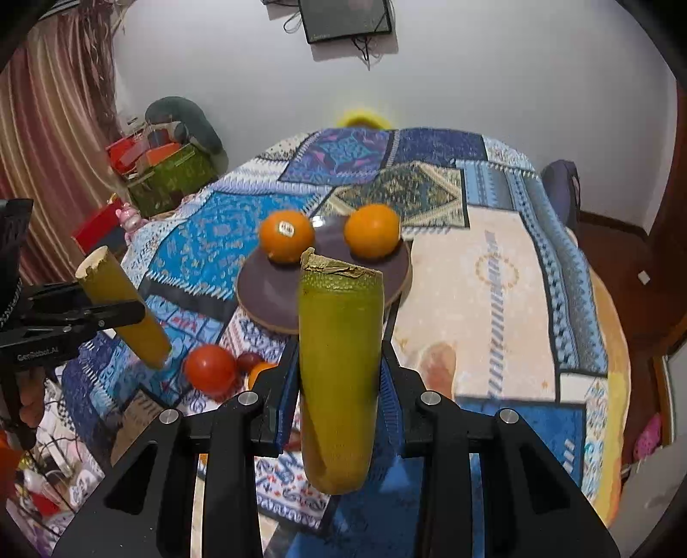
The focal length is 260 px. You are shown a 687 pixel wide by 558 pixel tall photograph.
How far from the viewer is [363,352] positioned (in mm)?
92

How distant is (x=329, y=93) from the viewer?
1076mm

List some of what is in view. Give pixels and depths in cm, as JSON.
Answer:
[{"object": "plate", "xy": [266, 300], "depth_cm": 27.7}]

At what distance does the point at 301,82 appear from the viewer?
3.457 ft

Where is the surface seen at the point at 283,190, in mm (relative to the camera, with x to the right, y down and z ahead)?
(-101, -181, 486)

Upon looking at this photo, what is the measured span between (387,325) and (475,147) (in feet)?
1.46

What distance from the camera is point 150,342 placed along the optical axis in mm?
176

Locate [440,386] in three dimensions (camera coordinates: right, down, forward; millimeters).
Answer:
(81, 79, 185)

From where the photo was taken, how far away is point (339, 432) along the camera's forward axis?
93 millimetres

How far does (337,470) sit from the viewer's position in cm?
9.6

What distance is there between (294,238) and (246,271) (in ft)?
0.24

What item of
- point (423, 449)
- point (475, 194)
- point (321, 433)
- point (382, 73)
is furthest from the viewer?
point (382, 73)

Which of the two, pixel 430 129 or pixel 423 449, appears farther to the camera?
pixel 430 129

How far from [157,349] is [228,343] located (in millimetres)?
83

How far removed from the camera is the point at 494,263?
0.26m

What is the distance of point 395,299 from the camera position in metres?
0.26

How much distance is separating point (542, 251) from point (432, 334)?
0.20m

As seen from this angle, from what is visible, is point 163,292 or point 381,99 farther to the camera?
point 381,99
